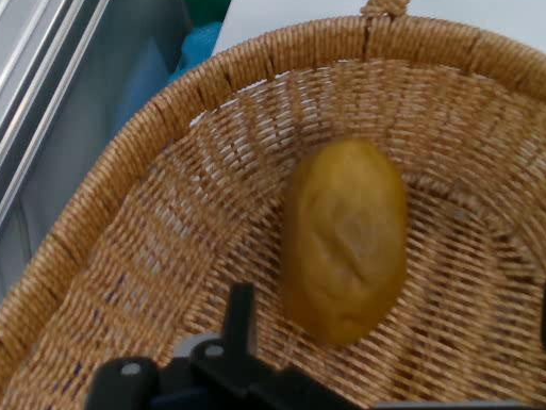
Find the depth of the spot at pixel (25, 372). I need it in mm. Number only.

264

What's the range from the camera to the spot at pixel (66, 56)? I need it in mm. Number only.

494

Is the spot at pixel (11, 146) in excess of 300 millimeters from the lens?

Yes.

